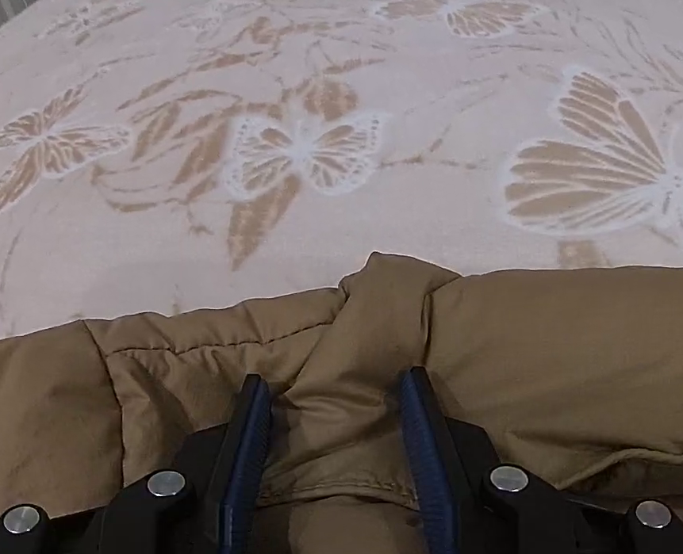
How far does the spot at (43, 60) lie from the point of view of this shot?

approx. 33.6 centimetres

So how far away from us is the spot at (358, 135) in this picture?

approx. 19.7 centimetres

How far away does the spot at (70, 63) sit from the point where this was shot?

approx. 31.4 centimetres

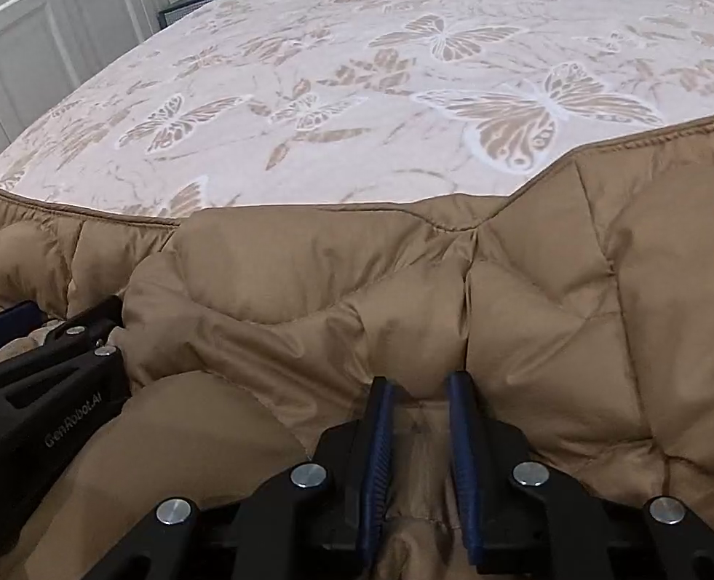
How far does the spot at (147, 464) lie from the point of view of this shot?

approx. 9.0 centimetres

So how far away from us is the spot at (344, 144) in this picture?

approx. 26.6 centimetres

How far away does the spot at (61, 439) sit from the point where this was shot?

approx. 8.6 centimetres

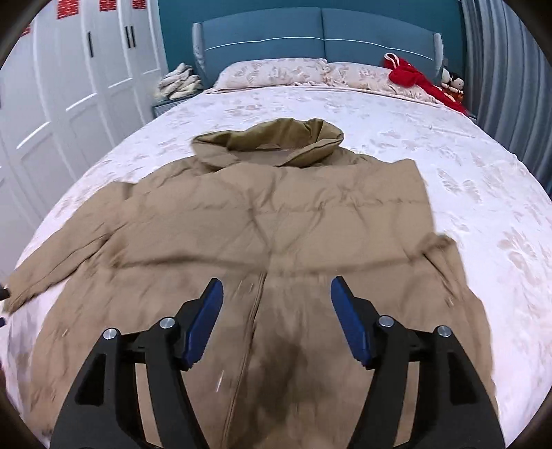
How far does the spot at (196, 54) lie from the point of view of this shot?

approx. 117.0 centimetres

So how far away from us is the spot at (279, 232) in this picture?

approx. 21.7 centimetres

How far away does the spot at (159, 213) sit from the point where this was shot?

approx. 25.5 centimetres

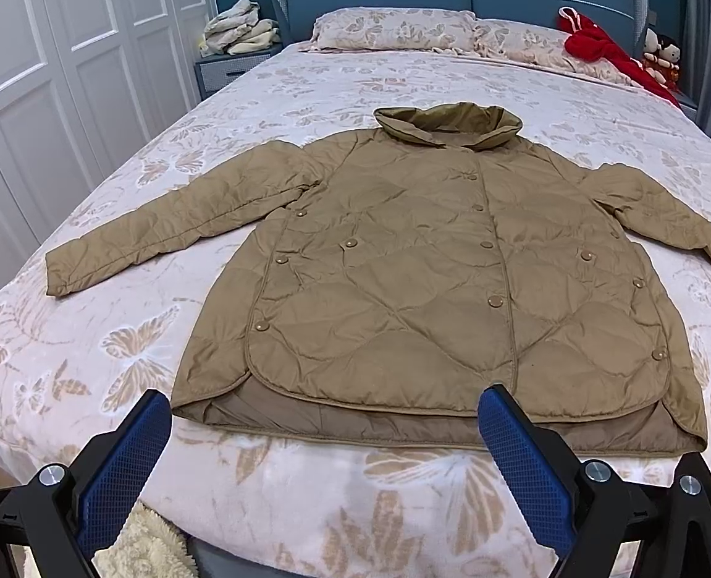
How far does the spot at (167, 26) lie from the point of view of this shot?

approx. 138.8 centimetres

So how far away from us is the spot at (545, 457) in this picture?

approx. 7.5 centimetres

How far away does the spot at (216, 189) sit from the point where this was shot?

approx. 52.2 centimetres

